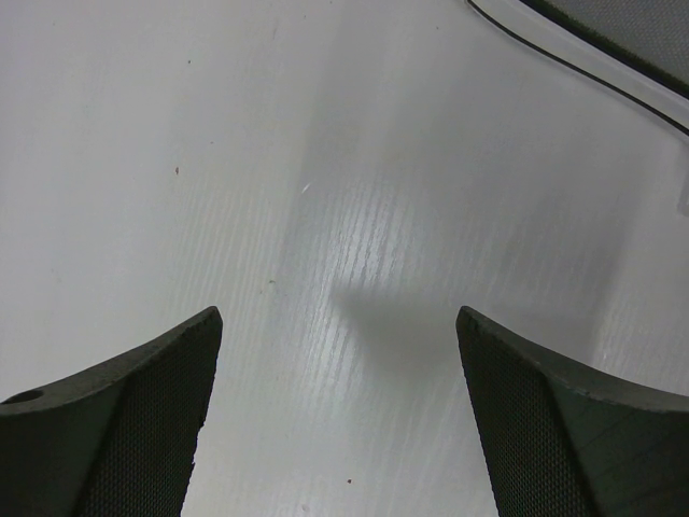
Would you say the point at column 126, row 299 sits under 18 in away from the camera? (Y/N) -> Y.
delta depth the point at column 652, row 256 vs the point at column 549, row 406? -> Roughly 2.4 in.
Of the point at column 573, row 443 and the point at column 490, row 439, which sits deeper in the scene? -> The point at column 490, row 439.
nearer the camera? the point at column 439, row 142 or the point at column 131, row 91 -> The point at column 439, row 142.
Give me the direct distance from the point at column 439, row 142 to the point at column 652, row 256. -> Roughly 3.4 in.
